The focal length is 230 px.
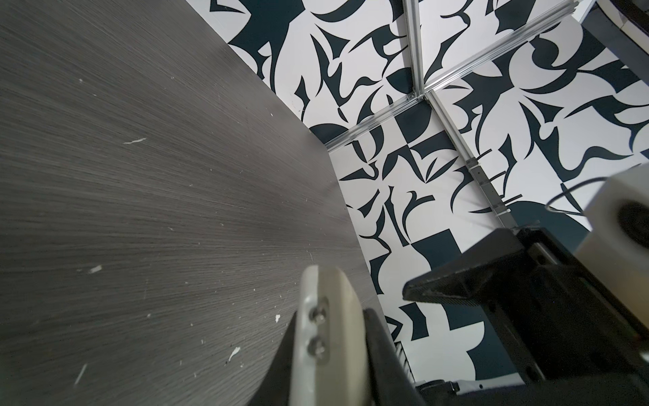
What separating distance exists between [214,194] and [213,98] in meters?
0.167

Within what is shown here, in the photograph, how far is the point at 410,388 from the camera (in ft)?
0.191

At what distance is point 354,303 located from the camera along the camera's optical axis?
7.1 cm

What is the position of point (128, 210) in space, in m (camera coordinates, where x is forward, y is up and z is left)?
(0.187, -0.013, 0.169)

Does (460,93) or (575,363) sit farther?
(460,93)

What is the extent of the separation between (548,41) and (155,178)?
1136 millimetres

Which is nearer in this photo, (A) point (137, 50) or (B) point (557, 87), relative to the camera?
(A) point (137, 50)

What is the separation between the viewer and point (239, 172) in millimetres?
342

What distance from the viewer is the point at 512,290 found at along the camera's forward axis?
16.2 cm

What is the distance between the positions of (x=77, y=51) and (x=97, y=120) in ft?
0.213

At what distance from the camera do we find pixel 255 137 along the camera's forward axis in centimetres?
43.1

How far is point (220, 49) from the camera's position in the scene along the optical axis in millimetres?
446

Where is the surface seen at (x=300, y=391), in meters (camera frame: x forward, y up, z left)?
(0.055, -0.045, 0.008)

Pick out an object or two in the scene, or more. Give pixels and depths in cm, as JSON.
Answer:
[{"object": "remote control", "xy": [329, 327], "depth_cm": 6.2}]

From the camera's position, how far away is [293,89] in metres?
0.682

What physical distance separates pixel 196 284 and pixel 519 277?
26.5cm

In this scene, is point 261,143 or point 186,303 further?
point 261,143

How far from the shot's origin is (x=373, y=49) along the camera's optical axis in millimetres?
666
